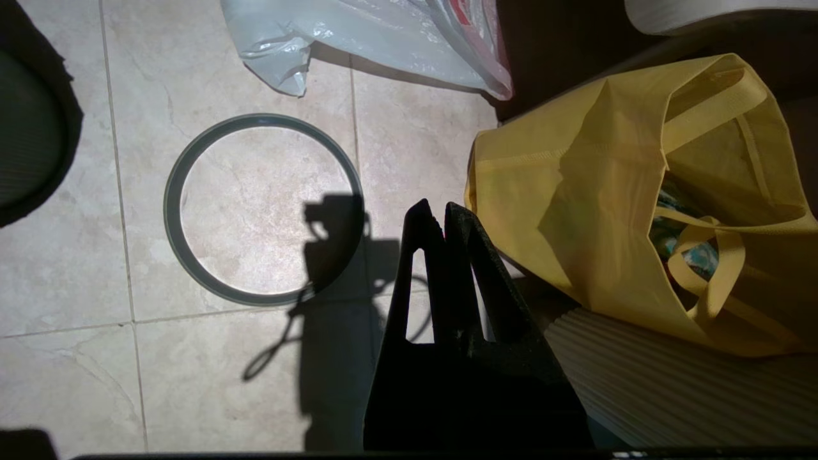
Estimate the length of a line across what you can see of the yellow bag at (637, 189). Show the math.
Actual size ≈ 23.6 cm
Edge pixels: (616, 75), (663, 332)
Apparent size = √((663 − 616)² + (332 − 75)²) = 261 px
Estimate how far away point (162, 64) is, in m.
0.523
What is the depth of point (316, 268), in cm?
57.8
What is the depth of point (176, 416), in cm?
54.3
